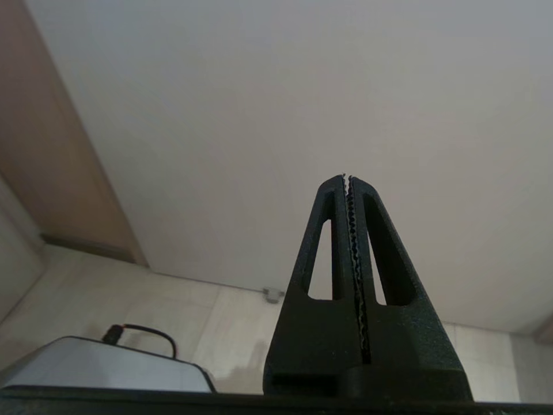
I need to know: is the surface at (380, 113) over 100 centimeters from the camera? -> No.
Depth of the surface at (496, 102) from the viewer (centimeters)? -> ~43.1 centimeters.
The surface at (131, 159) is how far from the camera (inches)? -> ~27.4 inches.
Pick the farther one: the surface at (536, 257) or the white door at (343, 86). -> The surface at (536, 257).
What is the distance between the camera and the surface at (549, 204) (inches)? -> ~20.4 inches.
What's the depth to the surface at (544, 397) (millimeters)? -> ~741 millimeters.
